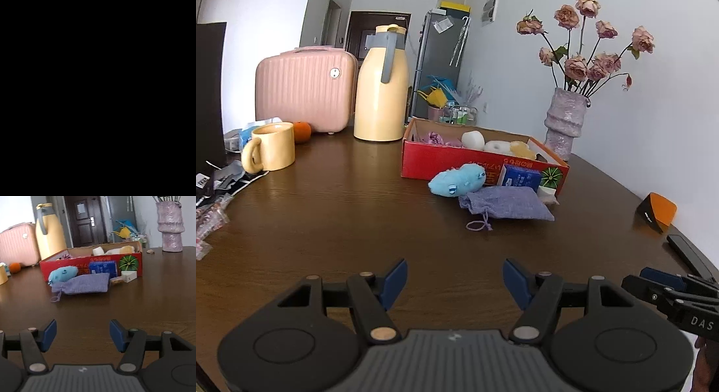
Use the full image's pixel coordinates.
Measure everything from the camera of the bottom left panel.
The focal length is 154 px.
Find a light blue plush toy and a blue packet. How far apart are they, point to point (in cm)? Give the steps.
Light blue plush toy: at (63, 274), depth: about 40.1 cm
Blue packet: at (103, 266), depth: about 40.6 cm
Gap in the image plane: about 10.6 cm
Depth gap = 40.6 - 40.1 = 0.5 cm
Distance = sqrt(gap in the image plane^2 + depth gap^2) = sqrt(10.6^2 + 0.5^2) = 10.6 cm
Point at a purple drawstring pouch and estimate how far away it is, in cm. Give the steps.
Pixel: (83, 284)
Opposite edges: (51, 291), (109, 280)
Size in pixels = sqrt((109 - 51)^2 + (291 - 280)^2) = 59 px
True size: about 14.1 cm
Depth = focal length * true size / size in pixels = 154 * 14.1 / 59 = 36.8 cm
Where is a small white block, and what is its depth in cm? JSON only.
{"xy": [129, 276], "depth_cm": 39.2}
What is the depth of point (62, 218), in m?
4.367
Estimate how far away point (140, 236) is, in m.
2.001
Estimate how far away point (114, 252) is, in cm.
55.8
